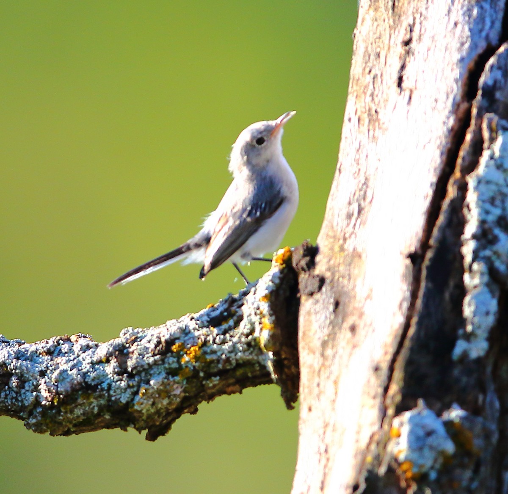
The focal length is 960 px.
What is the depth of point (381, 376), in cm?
23.9
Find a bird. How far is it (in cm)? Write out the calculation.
Position in the image: (241, 207)
Edges: (111, 286), (295, 111)
Apparent span = √((295 − 111)² + (286 − 111)²) = 254 px
Real span ≈ 10.7 cm
Depth = focal length × real span / apparent span = 960 × 10.7 / 254 = 40.4 cm
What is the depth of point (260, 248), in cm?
39.8
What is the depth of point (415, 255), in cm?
24.3
